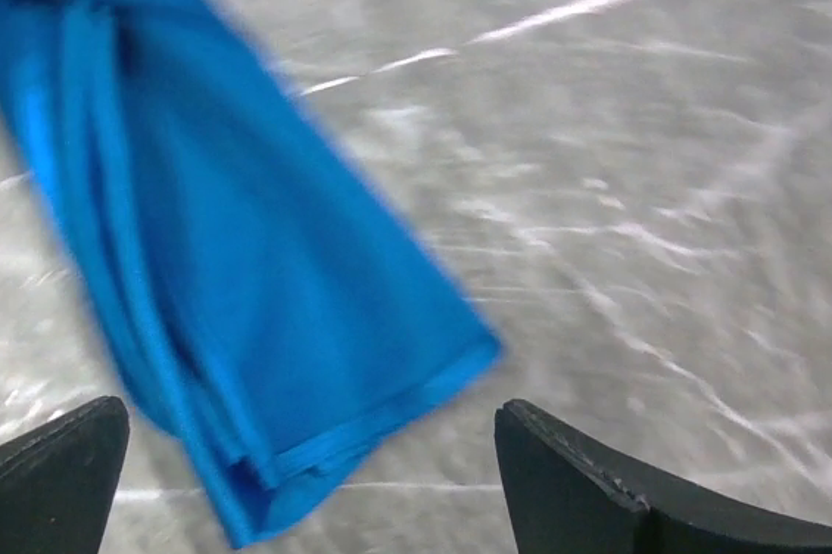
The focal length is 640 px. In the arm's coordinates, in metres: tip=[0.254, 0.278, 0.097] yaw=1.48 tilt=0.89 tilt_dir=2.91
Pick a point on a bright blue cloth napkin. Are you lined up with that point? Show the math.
Bright blue cloth napkin: pixel (295, 335)
Spot straight below the gripper: (280, 387)
Error right in the image ≈ 0.005 m
Error up in the image ≈ 0.019 m
Image right, in the arm's axes = (cos(yaw), sin(yaw)) = (cos(1.48), sin(1.48)) = (0.091, 0.996)
Image up, in the arm's axes = (-sin(yaw), cos(yaw)) = (-0.996, 0.091)
Move = error right × image right + error up × image up = 0.005 × (0.091, 0.996) + 0.019 × (-0.996, 0.091) = (-0.018, 0.007) m
Target = tip + move = (0.254, 0.278) + (-0.018, 0.007) = (0.236, 0.285) m
Distance to move = √((-0.018)² + 0.007²) = 0.019 m
Lined up (within 0.02 m)? 0.019 < 0.02, so yes
